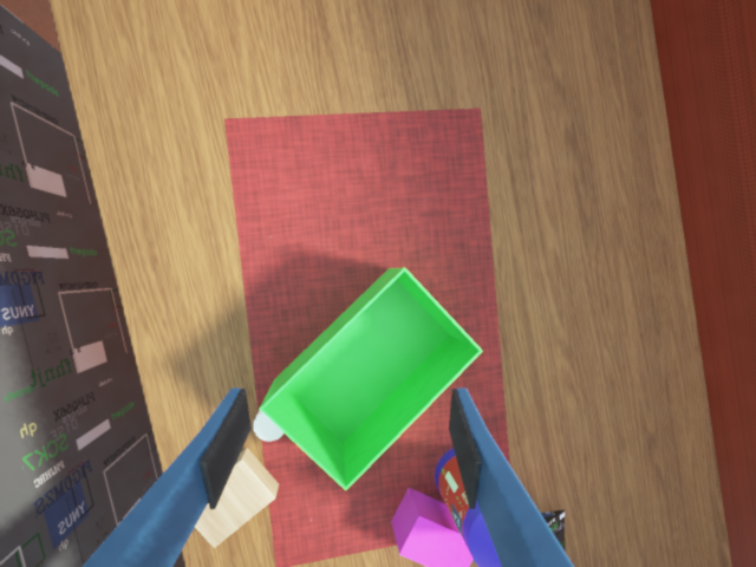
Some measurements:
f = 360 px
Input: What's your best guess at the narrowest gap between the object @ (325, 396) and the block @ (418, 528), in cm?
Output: 9.0
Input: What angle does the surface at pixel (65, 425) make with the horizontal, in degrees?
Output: 90
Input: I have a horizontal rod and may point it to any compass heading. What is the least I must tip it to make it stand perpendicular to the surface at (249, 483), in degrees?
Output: 90
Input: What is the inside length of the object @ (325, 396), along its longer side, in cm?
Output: 16.7
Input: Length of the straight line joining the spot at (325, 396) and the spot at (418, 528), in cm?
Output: 15.9
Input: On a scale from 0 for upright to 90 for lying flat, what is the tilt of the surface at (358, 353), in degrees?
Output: 90
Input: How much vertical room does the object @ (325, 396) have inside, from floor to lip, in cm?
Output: 8.1
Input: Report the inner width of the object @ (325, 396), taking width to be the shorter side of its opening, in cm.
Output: 10.0
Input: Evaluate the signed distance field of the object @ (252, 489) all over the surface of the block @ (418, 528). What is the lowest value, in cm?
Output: 13.3
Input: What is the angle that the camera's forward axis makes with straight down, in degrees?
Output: 8
